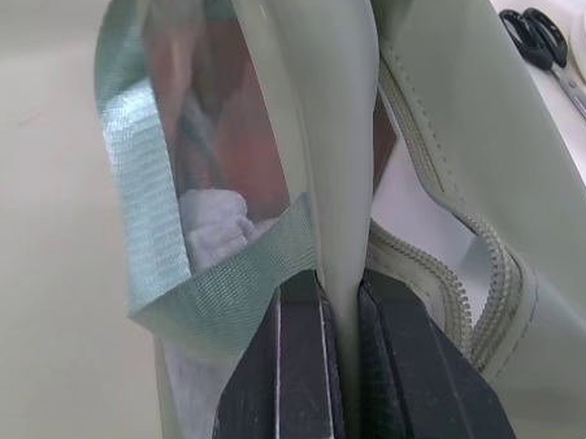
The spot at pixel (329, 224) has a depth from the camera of 89mm.
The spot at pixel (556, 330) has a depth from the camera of 93mm.
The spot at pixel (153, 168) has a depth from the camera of 183mm.
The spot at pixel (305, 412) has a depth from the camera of 59mm.
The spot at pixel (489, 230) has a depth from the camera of 103mm.
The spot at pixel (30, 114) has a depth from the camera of 243mm.
